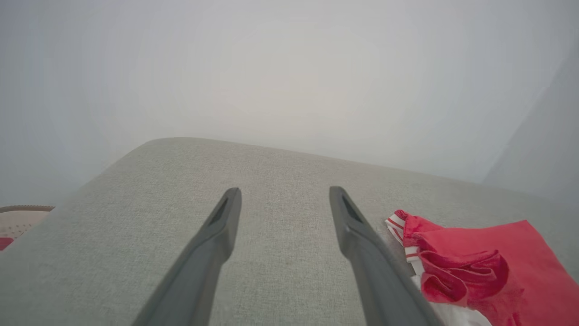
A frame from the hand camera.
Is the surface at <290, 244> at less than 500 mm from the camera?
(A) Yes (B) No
A

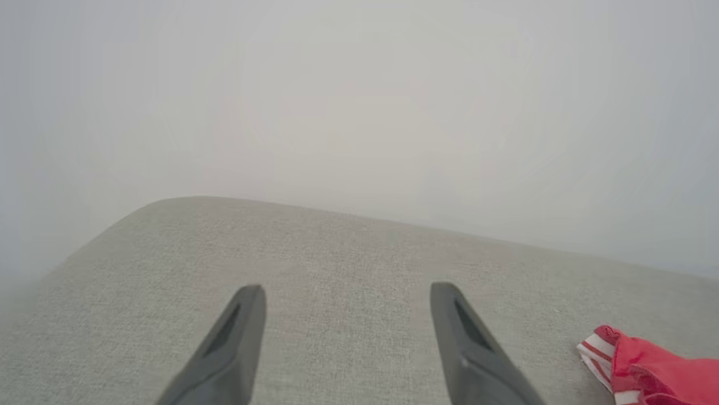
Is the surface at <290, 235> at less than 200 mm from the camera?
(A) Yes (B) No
B

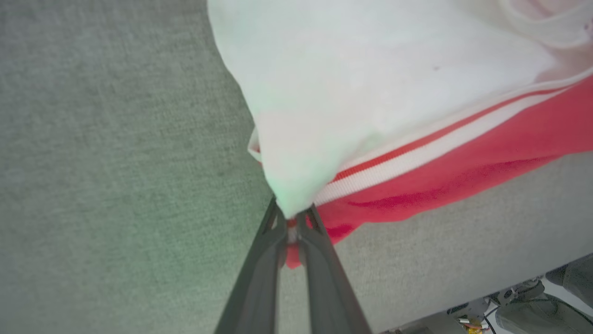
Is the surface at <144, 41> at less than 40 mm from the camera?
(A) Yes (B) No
B

